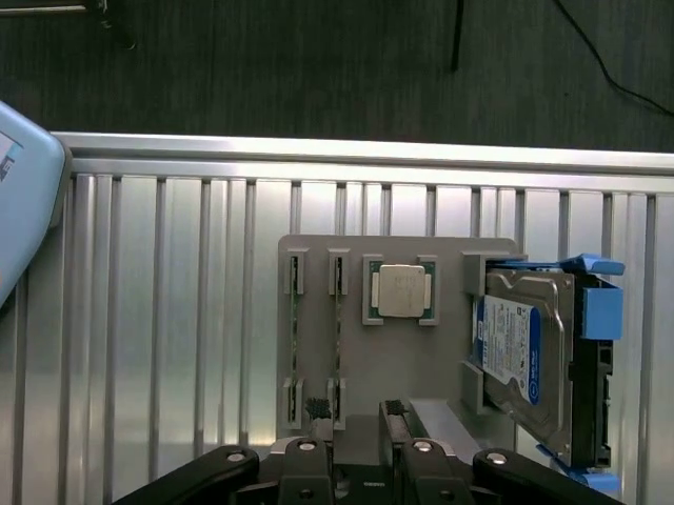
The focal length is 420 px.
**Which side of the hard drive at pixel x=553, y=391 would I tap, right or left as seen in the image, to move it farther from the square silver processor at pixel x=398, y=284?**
left

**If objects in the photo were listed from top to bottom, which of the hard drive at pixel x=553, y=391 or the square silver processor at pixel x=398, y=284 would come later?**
the hard drive

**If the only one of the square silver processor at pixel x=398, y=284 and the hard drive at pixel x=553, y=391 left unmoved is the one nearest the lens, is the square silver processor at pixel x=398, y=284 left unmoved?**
no

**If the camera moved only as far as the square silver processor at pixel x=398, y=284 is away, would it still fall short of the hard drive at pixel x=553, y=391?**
no

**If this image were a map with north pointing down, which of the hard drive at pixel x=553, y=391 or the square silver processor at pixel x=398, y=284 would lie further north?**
the hard drive

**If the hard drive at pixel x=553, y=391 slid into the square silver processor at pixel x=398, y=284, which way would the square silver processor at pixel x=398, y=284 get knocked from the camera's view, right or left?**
left

